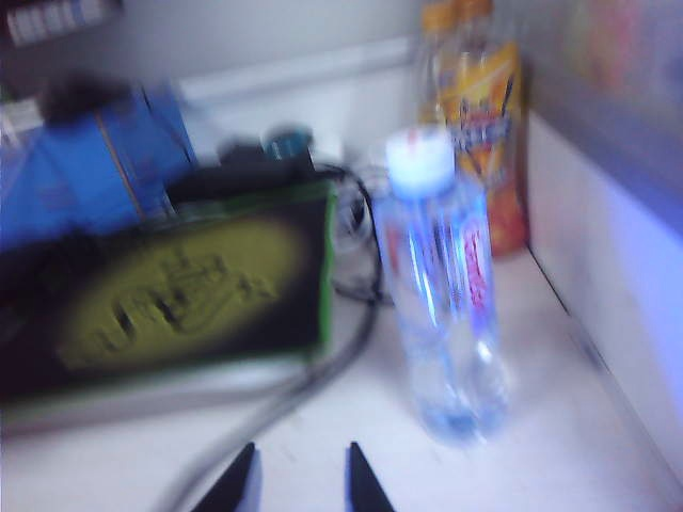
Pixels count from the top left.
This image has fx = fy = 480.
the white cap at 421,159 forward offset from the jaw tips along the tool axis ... 148 millimetres
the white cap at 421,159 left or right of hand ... right
